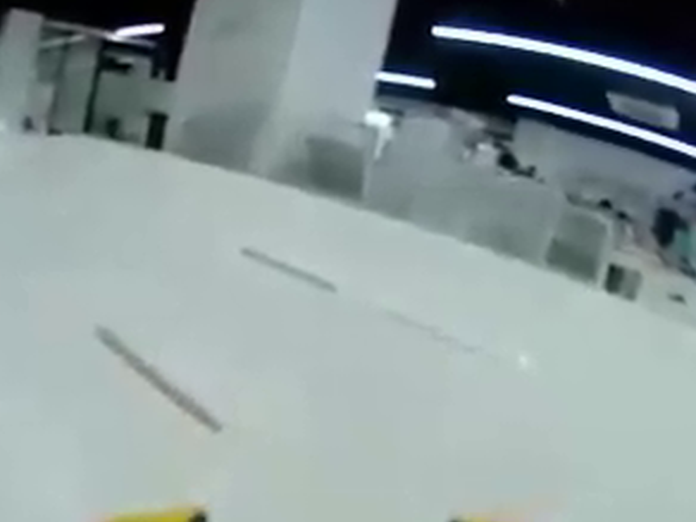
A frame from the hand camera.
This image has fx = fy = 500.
Euclidean distance the surface at <1, 499> to the surface at <420, 32> (m) = 5.04
the white pillar seen at <277, 46> z distance from camera (m) = 2.89
the surface at <237, 87> distance from viewpoint (m) = 3.04
